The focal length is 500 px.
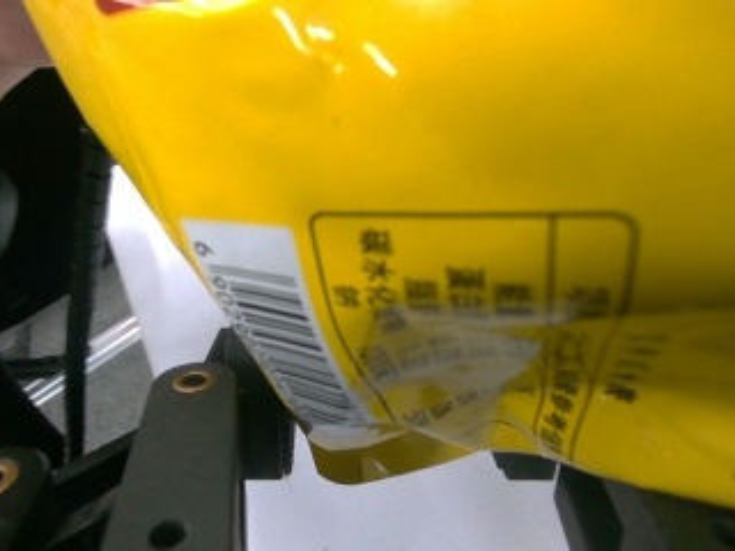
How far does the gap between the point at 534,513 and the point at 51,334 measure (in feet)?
4.316

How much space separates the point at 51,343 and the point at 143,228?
3.511 ft

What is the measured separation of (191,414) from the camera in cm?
7.0

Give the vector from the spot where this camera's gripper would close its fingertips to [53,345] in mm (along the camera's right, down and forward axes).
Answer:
(-755, 162, 1039)

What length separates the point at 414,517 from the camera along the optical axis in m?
0.163

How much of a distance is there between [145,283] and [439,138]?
26.9 cm

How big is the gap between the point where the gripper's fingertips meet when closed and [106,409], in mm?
1118

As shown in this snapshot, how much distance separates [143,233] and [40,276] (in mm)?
952

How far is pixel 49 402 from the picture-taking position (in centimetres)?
108.4

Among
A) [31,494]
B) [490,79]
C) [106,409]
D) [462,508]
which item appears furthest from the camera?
[106,409]

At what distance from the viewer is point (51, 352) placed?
44.82 inches

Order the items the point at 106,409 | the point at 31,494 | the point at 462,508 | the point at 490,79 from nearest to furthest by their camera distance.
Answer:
the point at 490,79 < the point at 31,494 < the point at 462,508 < the point at 106,409

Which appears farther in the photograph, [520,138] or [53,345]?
[53,345]

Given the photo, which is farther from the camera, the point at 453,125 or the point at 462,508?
the point at 462,508

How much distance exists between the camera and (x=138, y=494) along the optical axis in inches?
2.20

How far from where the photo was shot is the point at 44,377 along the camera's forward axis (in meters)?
1.103

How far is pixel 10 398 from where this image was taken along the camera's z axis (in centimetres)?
27.5

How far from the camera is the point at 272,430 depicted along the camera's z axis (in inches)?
3.13

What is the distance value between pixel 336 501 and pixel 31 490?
13.0 centimetres

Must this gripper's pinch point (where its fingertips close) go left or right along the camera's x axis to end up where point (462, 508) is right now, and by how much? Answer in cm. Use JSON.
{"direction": "right", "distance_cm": 2.8}

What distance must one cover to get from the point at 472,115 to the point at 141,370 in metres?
1.173

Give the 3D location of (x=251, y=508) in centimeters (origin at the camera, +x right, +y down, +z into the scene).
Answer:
(-4.3, 8.6, 18.0)

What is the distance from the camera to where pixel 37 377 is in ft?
3.603

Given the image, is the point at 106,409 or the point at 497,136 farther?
the point at 106,409

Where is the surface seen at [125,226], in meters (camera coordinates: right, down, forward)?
(-0.156, -0.032, 0.312)

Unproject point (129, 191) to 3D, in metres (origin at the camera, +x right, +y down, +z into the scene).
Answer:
(-0.163, -0.058, 0.333)

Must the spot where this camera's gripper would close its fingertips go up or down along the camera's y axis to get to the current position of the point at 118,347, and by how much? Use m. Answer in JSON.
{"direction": "down", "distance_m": 0.162}
